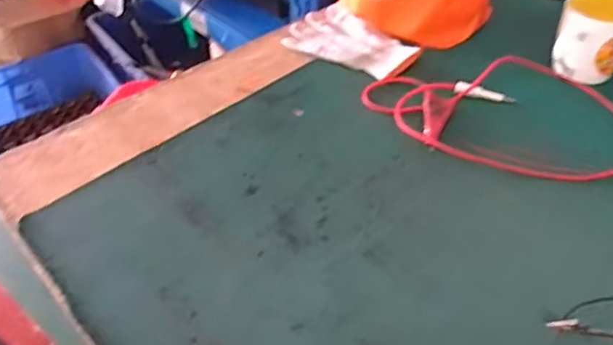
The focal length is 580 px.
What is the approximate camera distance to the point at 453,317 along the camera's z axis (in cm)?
48.8

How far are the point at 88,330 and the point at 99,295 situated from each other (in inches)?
1.35

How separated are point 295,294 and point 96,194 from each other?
245mm

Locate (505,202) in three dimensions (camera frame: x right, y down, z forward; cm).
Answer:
(20.4, 3.1, 59.0)

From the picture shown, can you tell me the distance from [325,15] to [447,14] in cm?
18.2

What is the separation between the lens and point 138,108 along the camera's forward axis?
2.362 feet

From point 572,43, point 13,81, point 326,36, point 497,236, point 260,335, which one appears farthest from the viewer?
point 13,81

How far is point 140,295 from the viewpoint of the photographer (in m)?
0.522

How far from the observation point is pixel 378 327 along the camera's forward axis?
0.487 meters

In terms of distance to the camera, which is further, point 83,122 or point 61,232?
point 83,122

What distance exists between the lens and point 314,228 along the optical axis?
22.44 inches

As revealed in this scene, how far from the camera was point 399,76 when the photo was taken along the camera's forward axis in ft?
2.479

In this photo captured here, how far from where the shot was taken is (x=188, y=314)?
50.8 centimetres

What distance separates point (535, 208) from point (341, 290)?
21.8cm

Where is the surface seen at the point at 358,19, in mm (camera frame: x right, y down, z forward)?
(75, -220, 831)

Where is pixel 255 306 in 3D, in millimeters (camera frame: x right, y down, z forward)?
(-45, 117, 511)

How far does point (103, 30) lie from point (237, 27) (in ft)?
2.526

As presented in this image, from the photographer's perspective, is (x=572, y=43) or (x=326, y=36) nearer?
(x=572, y=43)

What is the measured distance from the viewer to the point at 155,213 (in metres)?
0.591

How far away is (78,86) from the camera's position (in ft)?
6.013

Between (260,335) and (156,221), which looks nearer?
(260,335)

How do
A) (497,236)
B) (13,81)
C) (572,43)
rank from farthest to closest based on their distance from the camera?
(13,81), (572,43), (497,236)

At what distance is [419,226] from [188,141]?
28.3cm
